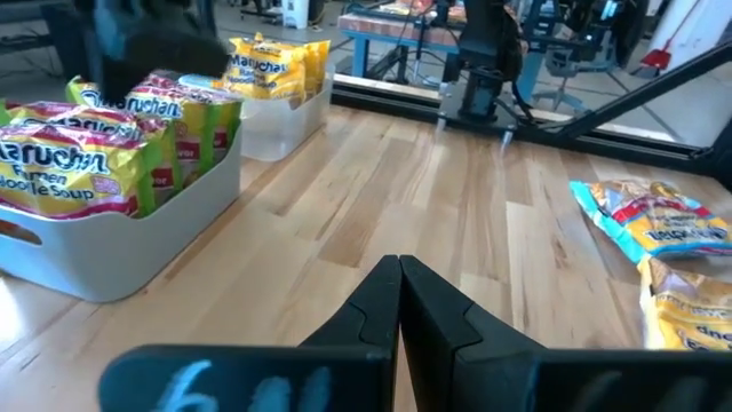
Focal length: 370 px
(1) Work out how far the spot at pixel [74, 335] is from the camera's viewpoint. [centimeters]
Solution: Approximately 24.4 cm
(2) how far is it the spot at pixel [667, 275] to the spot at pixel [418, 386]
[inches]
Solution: Approximately 12.6 in
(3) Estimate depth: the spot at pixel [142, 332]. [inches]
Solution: Approximately 9.9 in
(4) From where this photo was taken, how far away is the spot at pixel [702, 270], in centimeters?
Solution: Approximately 36.6 cm
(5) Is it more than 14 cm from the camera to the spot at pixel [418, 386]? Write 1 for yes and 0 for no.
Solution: 0
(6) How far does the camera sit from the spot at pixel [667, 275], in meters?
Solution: Approximately 0.300 m
